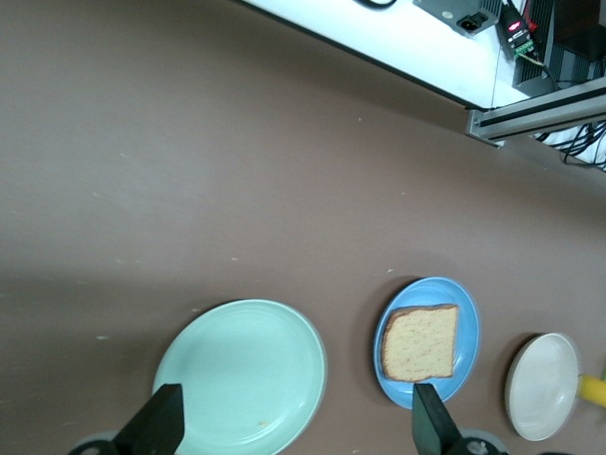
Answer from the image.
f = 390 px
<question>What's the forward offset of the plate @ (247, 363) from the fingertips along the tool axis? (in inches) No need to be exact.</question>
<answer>12</answer>
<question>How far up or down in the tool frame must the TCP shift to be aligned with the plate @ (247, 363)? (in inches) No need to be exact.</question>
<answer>down by 4</answer>
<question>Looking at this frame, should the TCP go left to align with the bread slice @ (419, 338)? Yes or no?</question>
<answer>no</answer>
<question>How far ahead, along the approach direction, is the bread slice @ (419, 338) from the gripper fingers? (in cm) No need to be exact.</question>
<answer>40</answer>
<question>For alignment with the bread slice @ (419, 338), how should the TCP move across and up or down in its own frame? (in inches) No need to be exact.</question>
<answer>right by 6 and down by 4</answer>
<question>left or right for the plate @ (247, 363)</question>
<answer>left</answer>
